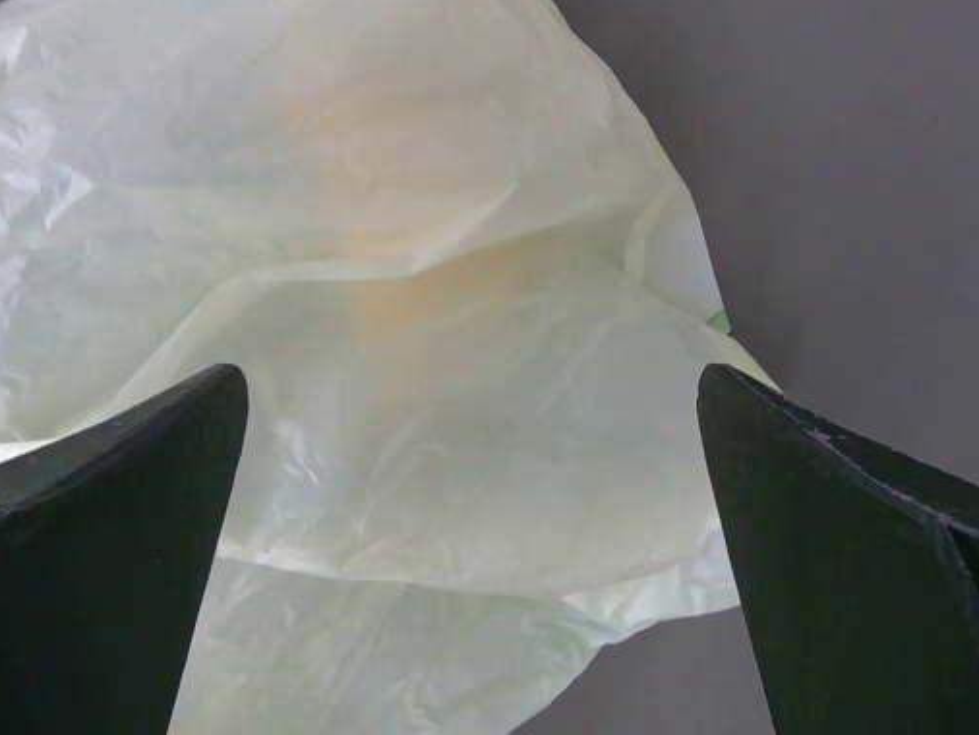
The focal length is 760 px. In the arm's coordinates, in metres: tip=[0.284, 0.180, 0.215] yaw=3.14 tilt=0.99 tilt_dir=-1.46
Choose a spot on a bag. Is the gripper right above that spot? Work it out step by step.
Bag: at (293, 136)
Going straight down, the gripper lands at: (525, 371)
Offset right in the image ~ -0.070 m
Offset up in the image ~ 0.074 m
Image right, in the arm's axes = (cos(yaw), sin(yaw)) = (cos(3.14), sin(3.14)) = (-1.000, 0.002)
Image up, in the arm's axes = (-sin(yaw), cos(yaw)) = (-0.002, -1.000)
Move = offset right * image right + offset up * image up = -0.070 * (-1.000, 0.002) + 0.074 * (-0.002, -1.000) = (0.070, -0.074) m
New position = tip + move = (0.284, 0.180) + (0.070, -0.074) = (0.354, 0.106) m
Distance to move = sqrt(0.070**2 + (-0.074)**2) = 0.102 m
Lined up (within 0.02 m)? 0.102 >= 0.02, so no
